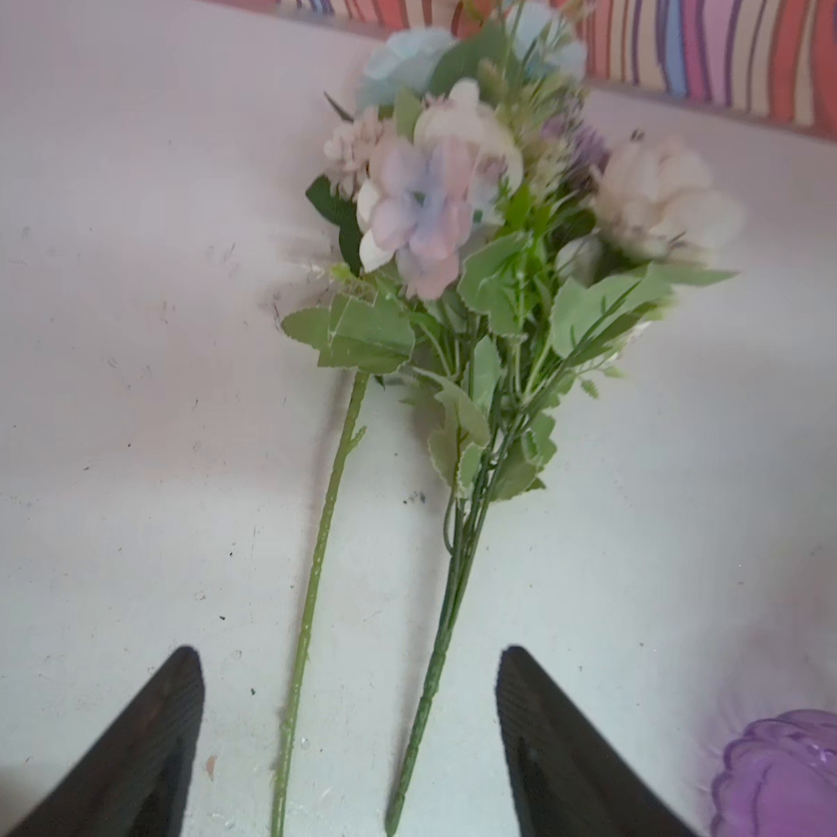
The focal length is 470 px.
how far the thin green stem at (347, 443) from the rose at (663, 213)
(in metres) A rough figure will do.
Looks like 0.15 metres.

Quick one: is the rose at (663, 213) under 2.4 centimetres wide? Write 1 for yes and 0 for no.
0

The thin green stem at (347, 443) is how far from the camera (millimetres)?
Looks like 234 millimetres.

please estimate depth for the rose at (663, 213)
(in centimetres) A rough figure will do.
16 centimetres or so.

